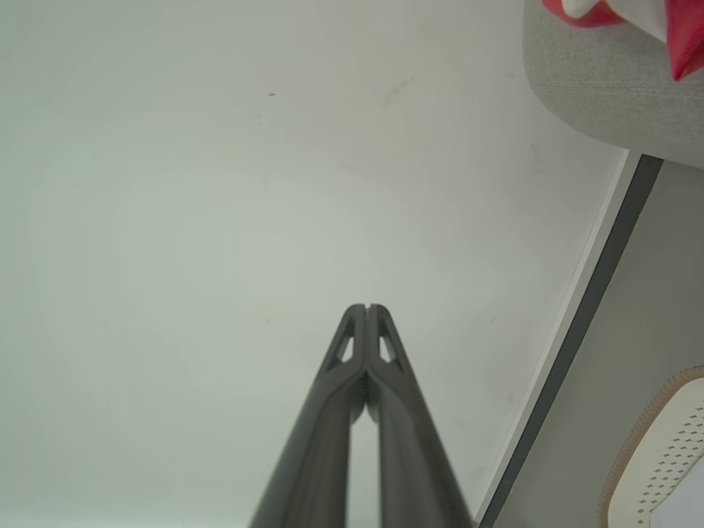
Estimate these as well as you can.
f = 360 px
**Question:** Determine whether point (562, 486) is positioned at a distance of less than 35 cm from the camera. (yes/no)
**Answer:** no

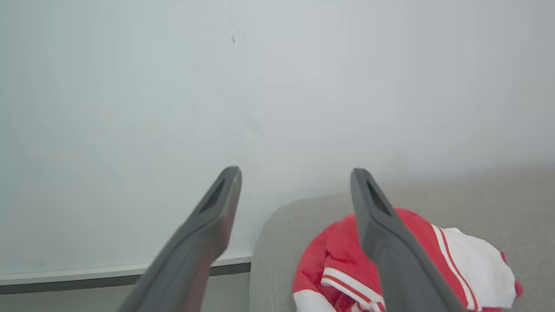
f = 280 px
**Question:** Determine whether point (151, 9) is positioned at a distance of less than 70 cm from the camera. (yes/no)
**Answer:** yes

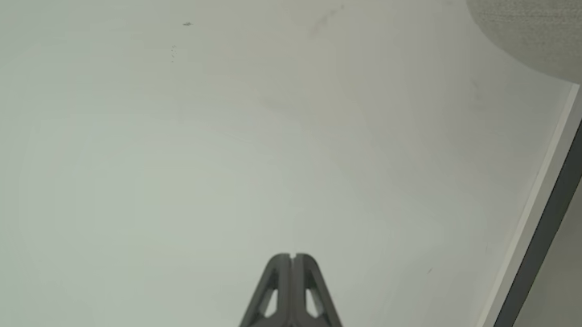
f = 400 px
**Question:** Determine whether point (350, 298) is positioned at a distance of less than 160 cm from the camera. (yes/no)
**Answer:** yes

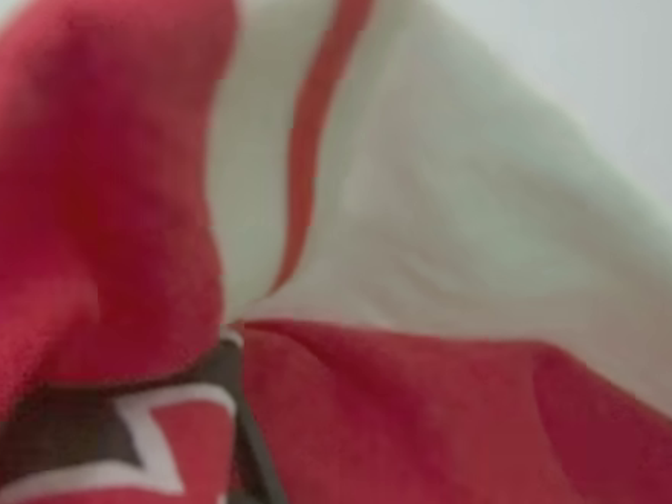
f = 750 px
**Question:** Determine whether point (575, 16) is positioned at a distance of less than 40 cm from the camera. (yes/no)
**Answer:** no

